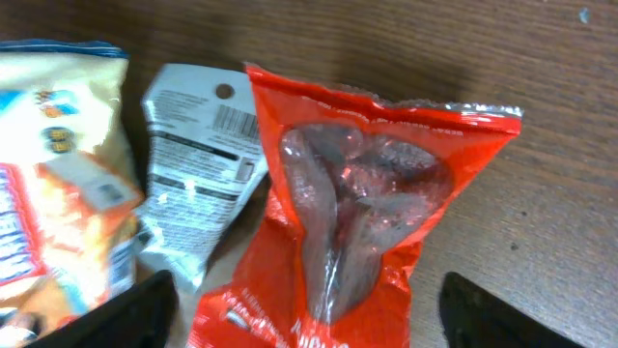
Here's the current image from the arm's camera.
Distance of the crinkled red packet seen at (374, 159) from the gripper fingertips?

5.4 cm in a straight line.

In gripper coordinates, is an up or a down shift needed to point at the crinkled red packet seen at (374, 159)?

It's up in the gripper's frame.

